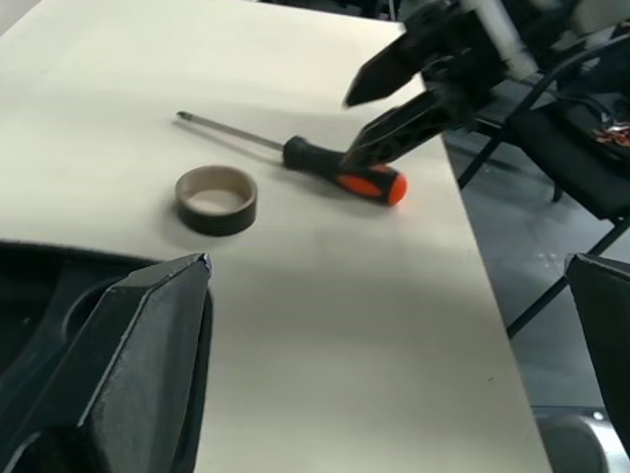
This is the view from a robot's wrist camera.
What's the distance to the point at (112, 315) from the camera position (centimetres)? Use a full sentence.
The camera is separated from the point at (112, 315) by 7.3 centimetres.
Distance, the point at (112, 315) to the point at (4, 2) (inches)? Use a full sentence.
Measured point to point, the point at (112, 315) and the point at (4, 2) are 23.5 inches apart.
